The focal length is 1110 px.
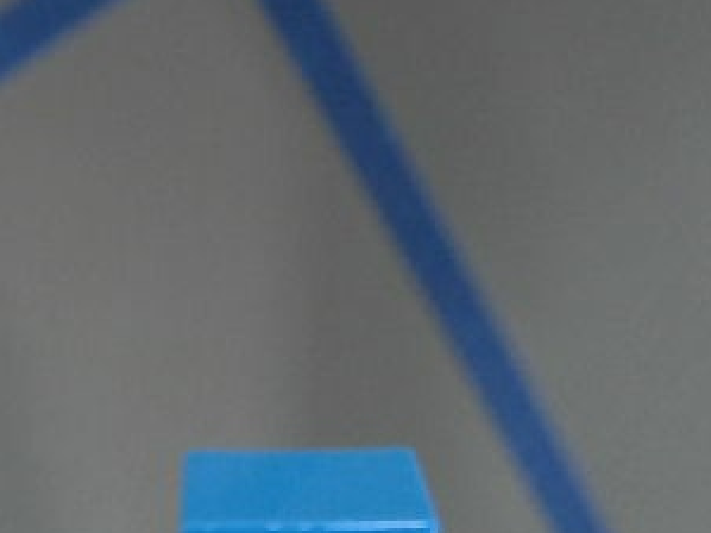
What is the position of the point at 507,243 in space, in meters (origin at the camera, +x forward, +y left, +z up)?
(0.221, -0.029, 0.004)

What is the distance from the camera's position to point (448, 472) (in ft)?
0.752

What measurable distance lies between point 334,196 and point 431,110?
2.4cm

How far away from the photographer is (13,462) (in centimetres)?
21.2

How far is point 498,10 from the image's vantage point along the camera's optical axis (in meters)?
0.210

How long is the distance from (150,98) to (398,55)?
4.6 centimetres

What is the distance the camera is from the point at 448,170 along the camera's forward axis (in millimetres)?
215

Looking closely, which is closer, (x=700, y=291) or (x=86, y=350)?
(x=86, y=350)

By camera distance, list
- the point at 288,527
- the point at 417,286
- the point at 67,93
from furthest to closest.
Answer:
the point at 417,286 > the point at 67,93 > the point at 288,527

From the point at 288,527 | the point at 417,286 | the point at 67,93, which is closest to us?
the point at 288,527

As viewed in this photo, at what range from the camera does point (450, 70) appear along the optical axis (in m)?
0.211

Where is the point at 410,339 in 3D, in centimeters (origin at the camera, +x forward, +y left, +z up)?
(22.2, -1.1, -1.4)

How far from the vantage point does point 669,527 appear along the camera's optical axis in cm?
24.3

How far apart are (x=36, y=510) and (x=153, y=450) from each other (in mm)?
26

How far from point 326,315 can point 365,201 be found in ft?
0.077

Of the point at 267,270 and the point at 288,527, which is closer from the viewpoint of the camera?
the point at 288,527

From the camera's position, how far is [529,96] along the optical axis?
0.706 ft

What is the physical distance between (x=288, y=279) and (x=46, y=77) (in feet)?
0.195

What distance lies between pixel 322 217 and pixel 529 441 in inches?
2.53

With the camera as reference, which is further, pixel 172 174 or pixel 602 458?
pixel 602 458

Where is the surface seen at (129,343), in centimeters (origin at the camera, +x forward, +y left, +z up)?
(21.2, 4.4, -1.5)

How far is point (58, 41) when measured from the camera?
0.197m

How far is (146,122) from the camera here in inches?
7.98
